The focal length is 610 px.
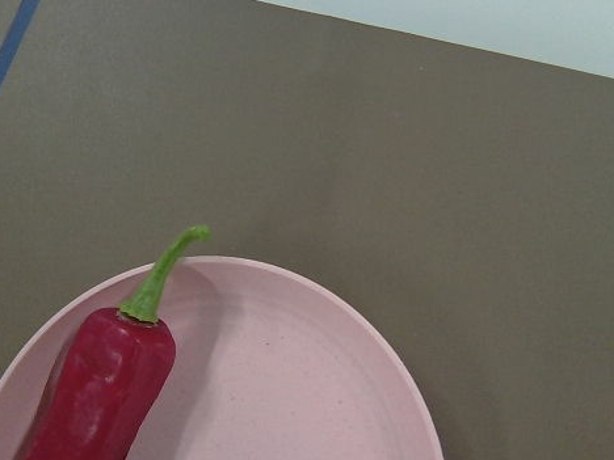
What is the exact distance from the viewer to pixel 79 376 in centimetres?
25.3

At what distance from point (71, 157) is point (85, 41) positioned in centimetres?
7.0

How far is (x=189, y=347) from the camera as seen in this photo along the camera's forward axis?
0.286 metres

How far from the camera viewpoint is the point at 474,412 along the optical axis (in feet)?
0.895

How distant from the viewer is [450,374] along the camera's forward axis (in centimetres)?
27.8

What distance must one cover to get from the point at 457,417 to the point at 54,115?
257 mm

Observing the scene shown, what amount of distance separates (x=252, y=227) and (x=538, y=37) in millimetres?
221

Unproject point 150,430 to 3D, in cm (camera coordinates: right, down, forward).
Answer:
(-7.2, 9.2, 28.0)

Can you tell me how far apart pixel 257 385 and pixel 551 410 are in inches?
5.12

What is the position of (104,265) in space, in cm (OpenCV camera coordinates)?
(-10.2, 1.8, 30.7)

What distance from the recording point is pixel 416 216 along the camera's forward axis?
29.5 centimetres

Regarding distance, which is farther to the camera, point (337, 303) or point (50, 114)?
point (50, 114)

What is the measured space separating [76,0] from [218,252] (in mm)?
174

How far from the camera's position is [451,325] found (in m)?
0.282

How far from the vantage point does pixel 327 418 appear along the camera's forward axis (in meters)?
0.272

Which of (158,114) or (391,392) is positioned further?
(158,114)

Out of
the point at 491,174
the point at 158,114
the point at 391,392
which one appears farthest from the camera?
the point at 158,114

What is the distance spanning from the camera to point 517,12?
383 mm

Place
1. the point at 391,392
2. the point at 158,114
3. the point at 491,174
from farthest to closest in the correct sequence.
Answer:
the point at 158,114 > the point at 491,174 > the point at 391,392

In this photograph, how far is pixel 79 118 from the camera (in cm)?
32.7

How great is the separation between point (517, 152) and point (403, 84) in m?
0.066

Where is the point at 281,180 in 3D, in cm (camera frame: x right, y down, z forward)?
(-1.3, -2.5, 30.7)

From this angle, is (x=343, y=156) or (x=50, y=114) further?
(x=50, y=114)
